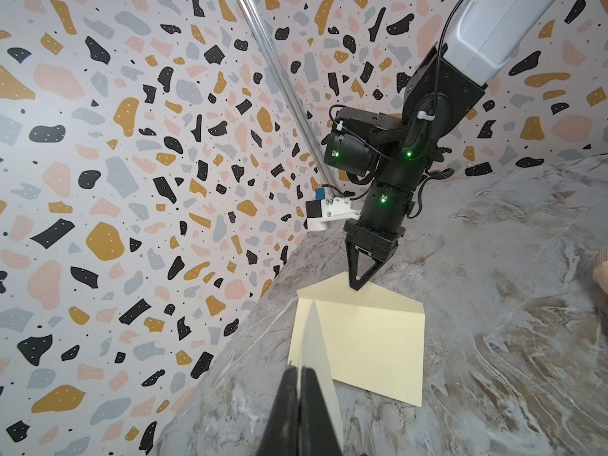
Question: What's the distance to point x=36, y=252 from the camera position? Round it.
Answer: About 41 centimetres

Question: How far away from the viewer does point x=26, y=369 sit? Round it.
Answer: About 39 centimetres

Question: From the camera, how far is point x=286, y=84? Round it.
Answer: About 80 centimetres

